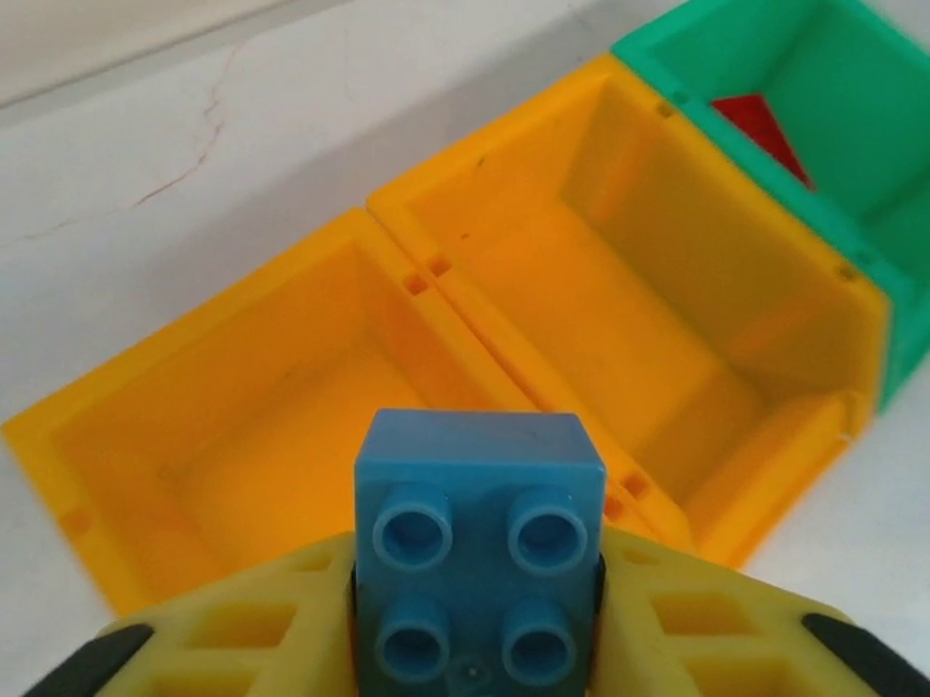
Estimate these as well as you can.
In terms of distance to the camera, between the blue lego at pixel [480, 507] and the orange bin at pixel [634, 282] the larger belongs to the orange bin.
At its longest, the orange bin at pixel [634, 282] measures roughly 181 mm.
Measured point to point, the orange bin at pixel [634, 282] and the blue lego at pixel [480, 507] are 225 mm apart.
